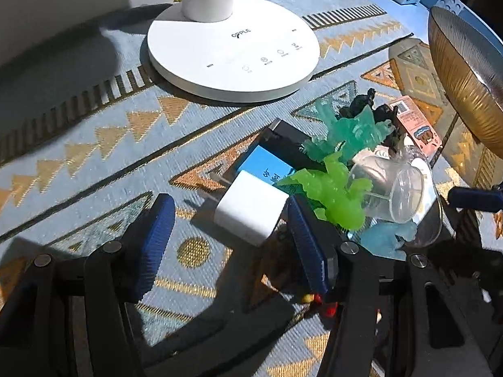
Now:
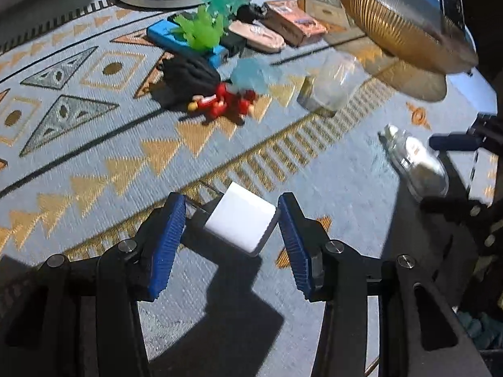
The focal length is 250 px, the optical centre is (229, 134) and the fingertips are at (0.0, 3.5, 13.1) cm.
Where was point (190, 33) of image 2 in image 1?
[319, 203]
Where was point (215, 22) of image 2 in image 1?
[352, 178]
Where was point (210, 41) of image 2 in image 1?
[351, 222]
